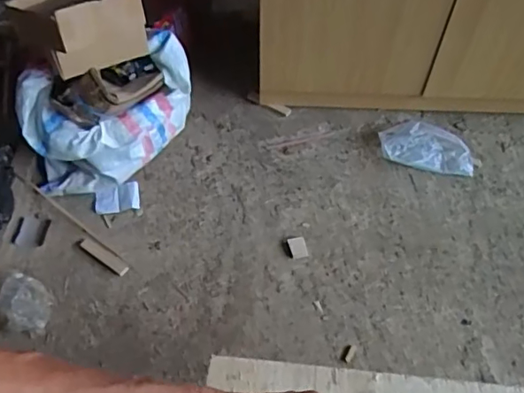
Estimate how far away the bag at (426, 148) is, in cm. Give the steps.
Endpoints: (378, 135), (473, 158)
Physical span ≈ 33.0 cm
Span in pixels = √((473 - 378)² + (158 - 135)²) = 98 px
Focal length ≈ 530 px
Depth = focal length · physical span / span in pixels = 530 · 33.0 / 98 = 178.5 cm
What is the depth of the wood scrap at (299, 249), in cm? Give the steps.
Endpoints: (294, 237), (301, 258)
Physical span ≈ 6.7 cm
Span in pixels = √((301 - 294)² + (258 - 237)²) = 22 px
Depth = focal length · physical span / span in pixels = 530 · 6.7 / 22 = 161.4 cm
